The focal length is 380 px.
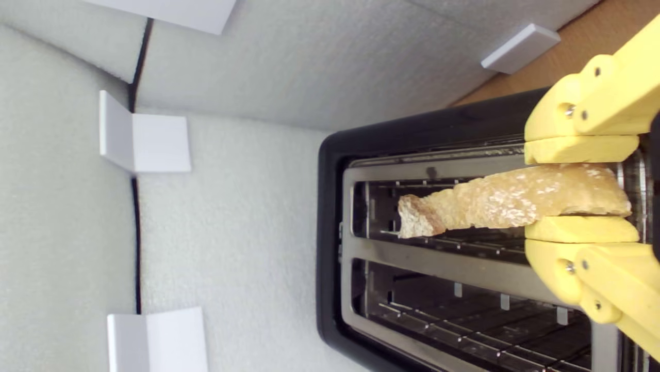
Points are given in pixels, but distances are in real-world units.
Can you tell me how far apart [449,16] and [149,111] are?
363mm

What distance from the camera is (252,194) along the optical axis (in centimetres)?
50.5

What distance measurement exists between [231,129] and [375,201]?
24.3 centimetres

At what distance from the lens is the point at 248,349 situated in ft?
1.400

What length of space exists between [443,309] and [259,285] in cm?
20.9

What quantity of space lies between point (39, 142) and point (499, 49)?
50.5 centimetres

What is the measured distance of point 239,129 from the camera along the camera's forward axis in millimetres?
530

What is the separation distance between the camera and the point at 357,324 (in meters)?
0.375

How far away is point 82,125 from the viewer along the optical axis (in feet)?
1.237

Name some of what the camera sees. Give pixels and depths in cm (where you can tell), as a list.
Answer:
- bread [495, 203]
- toaster [330, 217]: 40.9 cm

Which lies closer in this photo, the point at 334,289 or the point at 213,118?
the point at 334,289

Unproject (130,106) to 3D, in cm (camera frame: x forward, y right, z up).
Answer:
(46.6, -22.4, 10.2)

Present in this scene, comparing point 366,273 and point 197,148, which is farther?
point 197,148

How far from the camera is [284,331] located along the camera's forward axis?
45.5cm

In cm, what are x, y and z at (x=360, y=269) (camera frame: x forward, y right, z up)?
(38.4, 4.1, -7.6)

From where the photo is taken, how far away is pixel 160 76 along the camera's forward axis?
0.436 metres

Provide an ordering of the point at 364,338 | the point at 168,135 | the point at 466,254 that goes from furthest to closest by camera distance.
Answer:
the point at 168,135
the point at 364,338
the point at 466,254

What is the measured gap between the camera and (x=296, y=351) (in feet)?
1.486
